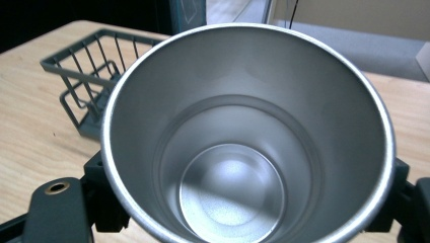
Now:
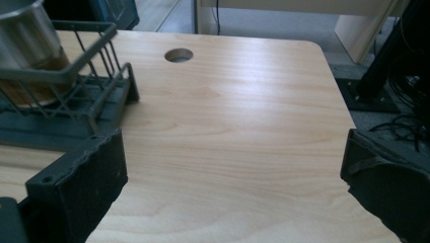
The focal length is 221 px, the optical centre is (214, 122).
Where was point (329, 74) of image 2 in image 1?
out of view
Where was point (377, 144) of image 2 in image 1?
on the gripper
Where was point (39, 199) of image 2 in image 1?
on the gripper
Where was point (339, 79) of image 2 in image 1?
hidden
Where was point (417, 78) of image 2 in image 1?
out of view
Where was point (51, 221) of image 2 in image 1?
on the gripper
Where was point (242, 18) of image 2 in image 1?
[309, 33]
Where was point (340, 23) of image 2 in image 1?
[424, 51]
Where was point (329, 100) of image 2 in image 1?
out of view
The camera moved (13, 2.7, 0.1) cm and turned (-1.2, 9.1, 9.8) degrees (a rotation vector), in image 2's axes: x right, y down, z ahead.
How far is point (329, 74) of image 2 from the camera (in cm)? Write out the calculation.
Match in image 1: out of view, so can't triangulate
Depth by eye ≈ 34.3 cm
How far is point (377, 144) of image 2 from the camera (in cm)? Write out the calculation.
Match in image 1: it moves with the camera, so can't triangulate
Depth by eye ≈ 7.1 cm
